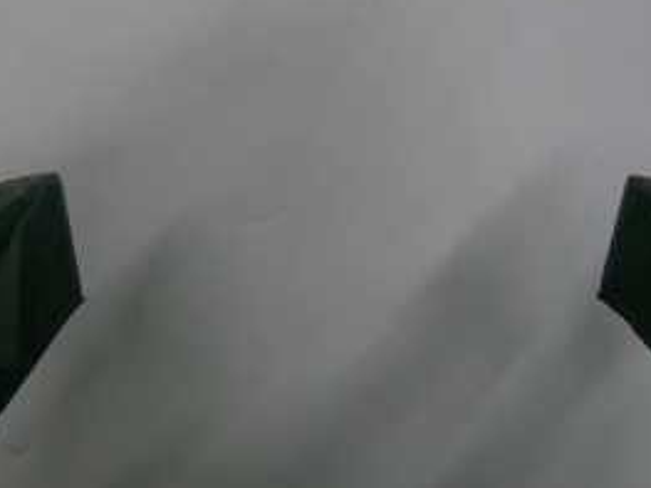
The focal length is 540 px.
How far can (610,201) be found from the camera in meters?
0.117

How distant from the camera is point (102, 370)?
0.338 ft

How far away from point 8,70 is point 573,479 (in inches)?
5.58

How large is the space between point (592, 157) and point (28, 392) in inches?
4.94

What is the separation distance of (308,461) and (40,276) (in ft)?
0.195

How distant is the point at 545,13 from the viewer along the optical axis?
12.2 centimetres

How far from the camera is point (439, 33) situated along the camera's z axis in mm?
119

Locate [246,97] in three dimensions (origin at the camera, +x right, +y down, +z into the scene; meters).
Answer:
(-0.017, -0.031, 0.113)

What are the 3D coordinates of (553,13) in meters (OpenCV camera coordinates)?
(0.053, -0.053, 0.123)

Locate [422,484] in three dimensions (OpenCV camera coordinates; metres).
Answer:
(0.019, 0.046, 0.105)

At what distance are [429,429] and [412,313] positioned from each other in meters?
0.023

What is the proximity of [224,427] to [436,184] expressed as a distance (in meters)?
0.065

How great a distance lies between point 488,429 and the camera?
0.108m

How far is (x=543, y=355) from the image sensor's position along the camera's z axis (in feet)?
0.364

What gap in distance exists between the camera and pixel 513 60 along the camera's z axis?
0.394ft

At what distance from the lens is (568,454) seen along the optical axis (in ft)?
0.356

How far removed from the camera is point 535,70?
120mm

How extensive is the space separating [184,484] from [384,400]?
0.135 ft
